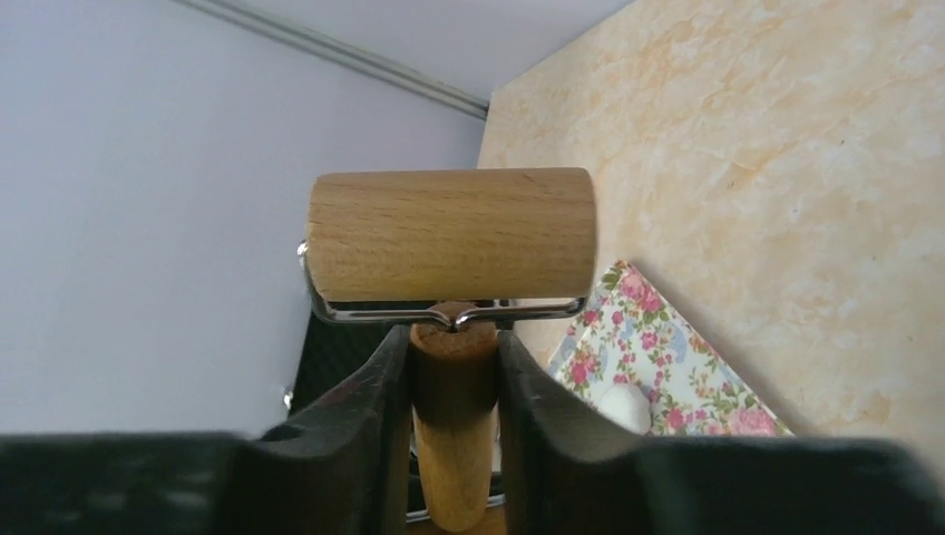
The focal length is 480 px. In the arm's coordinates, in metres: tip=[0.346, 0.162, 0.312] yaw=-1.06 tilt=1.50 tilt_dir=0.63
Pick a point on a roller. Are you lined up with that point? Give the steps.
Roller: at (448, 246)
Where the gripper would land, going straight down: (459, 337)
Gap right in the image ≈ 0.045 m (as if seen from straight overhead; perspective puts the point's pixel left of the landing spot)
Gap up in the image ≈ -0.002 m
Image right, in the arm's axes = (cos(yaw), sin(yaw)) = (cos(-1.06), sin(-1.06)) = (0.489, -0.872)
Image up, in the arm's axes = (-sin(yaw), cos(yaw)) = (0.872, 0.489)
Move = gap right × image right + gap up × image up = 0.045 × (0.489, -0.872) + (-0.002) × (0.872, 0.489) = (0.020, -0.040) m
Goal = tip + move = (0.346, 0.162) + (0.020, -0.040) = (0.366, 0.122) m
Length of the move = √(0.020² + (-0.040)²) = 0.045 m
Lined up (within 0.02 m)? 0.045 ≥ 0.02, so no
